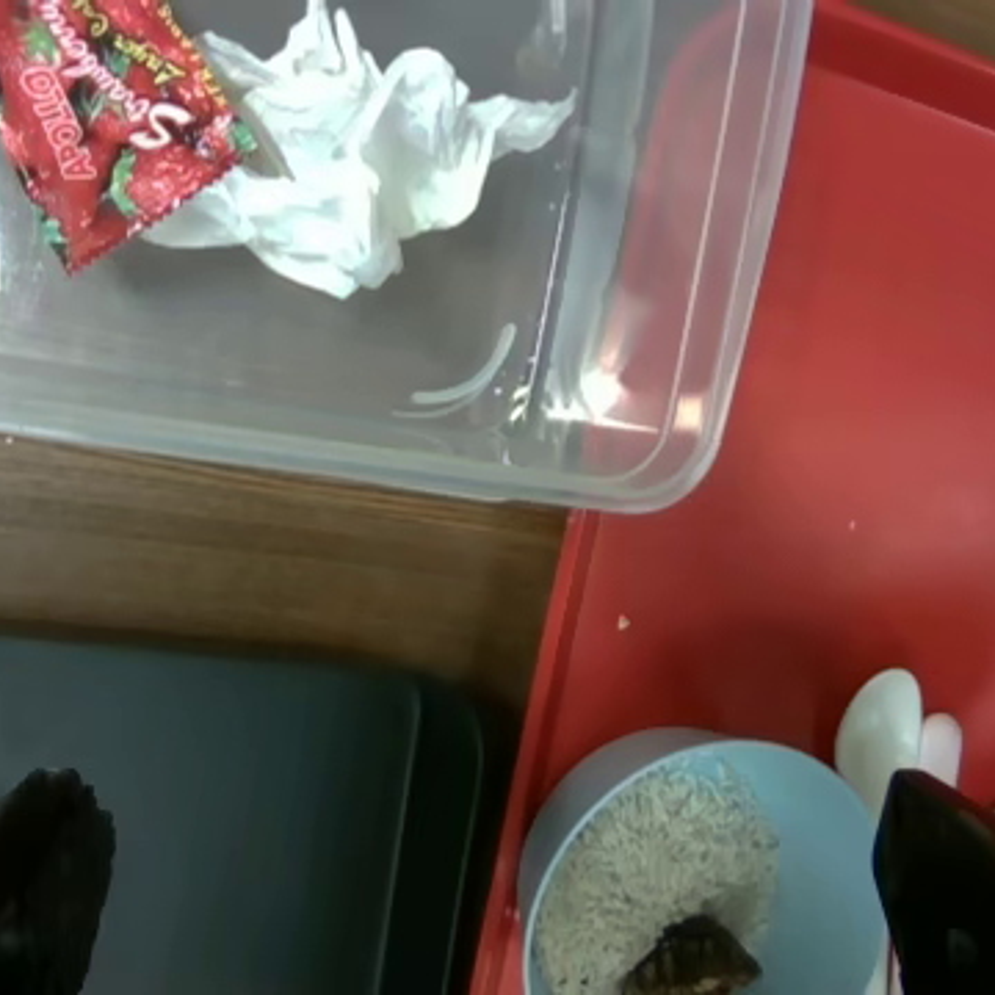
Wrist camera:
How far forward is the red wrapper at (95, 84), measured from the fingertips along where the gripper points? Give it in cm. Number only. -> 16.5
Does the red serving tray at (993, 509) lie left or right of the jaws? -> right
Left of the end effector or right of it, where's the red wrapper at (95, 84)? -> left
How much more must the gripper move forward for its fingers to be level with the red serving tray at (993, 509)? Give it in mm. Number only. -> 224
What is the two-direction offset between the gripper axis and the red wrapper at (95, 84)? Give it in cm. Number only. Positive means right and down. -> -9.5, -6.8
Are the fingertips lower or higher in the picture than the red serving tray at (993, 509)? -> lower
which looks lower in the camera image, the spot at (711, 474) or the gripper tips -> the gripper tips
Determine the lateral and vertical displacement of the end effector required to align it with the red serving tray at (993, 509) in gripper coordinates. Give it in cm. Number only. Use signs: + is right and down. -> 18.5, 7.6
